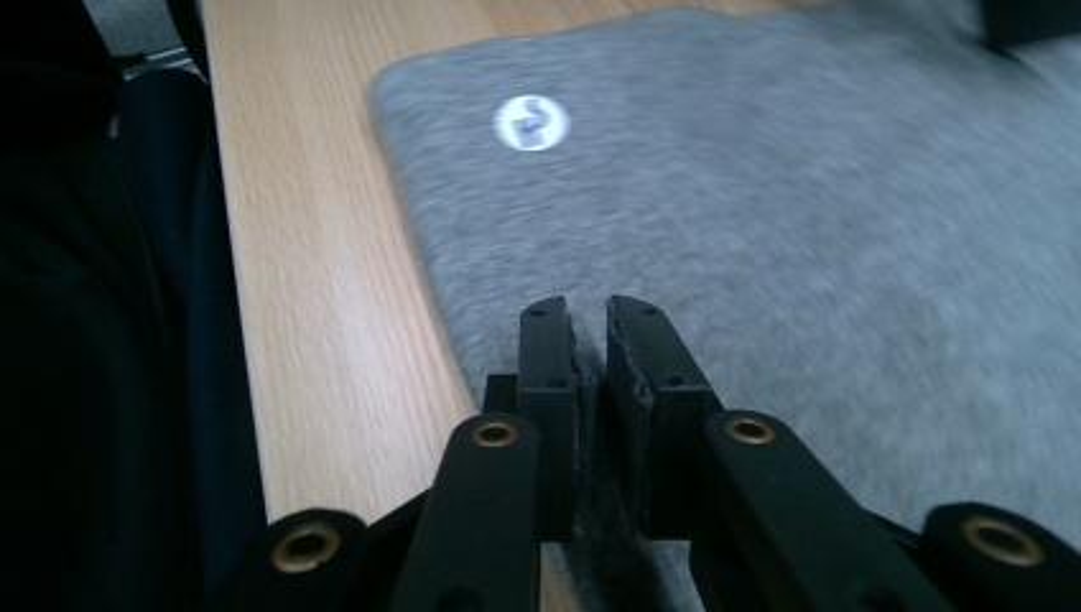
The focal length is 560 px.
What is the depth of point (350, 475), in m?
0.14
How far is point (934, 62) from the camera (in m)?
0.23
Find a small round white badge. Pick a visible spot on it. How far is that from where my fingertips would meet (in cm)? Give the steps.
Where the fingertips would meet: at (583, 338), depth ≈ 11.2 cm
Small round white badge: at (531, 123), depth ≈ 19.9 cm
Forward = object depth - fingertip depth = 19.9 - 11.2 = 8.7 cm
Right of the fingertips ≈ -1.2 cm
Down from the fingertips ≈ -7.2 cm
Straight-line distance = √(forward² + right² + down²) = √(8.7² + (-1.2)² + (-7.2)²) = 11.4 cm
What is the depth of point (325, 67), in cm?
21.7
